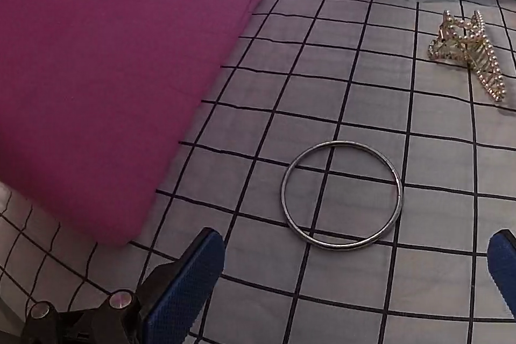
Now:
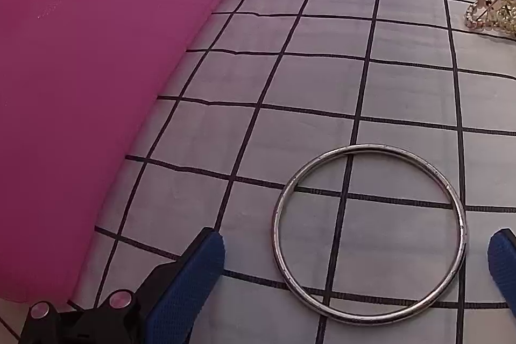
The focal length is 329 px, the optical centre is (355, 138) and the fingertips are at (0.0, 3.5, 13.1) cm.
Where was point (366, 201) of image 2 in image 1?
[340, 176]
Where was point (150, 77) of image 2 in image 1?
[196, 87]
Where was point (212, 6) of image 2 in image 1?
[238, 31]
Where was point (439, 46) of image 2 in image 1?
[404, 72]
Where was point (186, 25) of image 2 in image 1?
[220, 48]
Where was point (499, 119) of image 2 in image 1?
[439, 128]
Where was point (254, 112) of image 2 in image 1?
[270, 115]
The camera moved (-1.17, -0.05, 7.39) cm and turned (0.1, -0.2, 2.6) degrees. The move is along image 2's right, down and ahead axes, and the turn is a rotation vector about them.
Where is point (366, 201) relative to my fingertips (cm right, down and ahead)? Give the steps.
In image 1: (340, 176)
Lens distortion: small
Corrected for the turn = (340, 176) rotated by (-0.1, 0.2, -2.6) degrees = (343, 177)
Shift in y = 177 - 201 = -24 px
Pixels from centre = 177 - 138 = 39 px
Depth = (focal length · move down - pixels from centre · move ahead) / shift = (329 · (-0.05) - 39 · 7.39) / (-24) = (-16.45 - 288.21) / (-24) = -304.66 / (-24) = 12.7 cm
Right of the camera = (x - centre x) · depth / focal length = (366 - 355) · 12.7 / 329 = 0.4 cm
Down from the camera = (y - centre y) · depth / focal length = (201 - 138) · 12.7 / 329 = 2.4 cm
Offset = (right, down, depth) - fingertips = (0.4, 2.4, 12.7) - (0.0, 3.5, 13.1) = (0.4, -1.1, -0.4) cm
Between the fingers? maybe
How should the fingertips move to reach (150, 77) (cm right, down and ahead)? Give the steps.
In image 1: (196, 87)
Lens distortion: too large to triangulate
Depth ≈ 14.1 cm
Right of the camera ≈ -10.4 cm
Down from the camera ≈ -3.1 cm
Offset = (right, down, depth) - fingertips = (-10.4, -3.1, 14.1) - (0.0, 3.5, 13.1) = (-10.4, -6.6, 1.0) cm
Between the fingers? no
